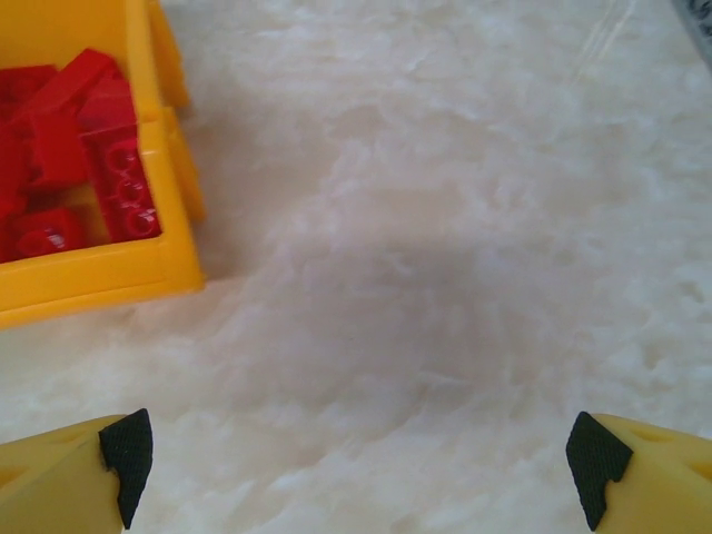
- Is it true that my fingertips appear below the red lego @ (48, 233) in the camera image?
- Yes.
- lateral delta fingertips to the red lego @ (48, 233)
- Left: 0.151 m.
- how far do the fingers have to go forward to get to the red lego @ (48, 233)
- Approximately 0.131 m.
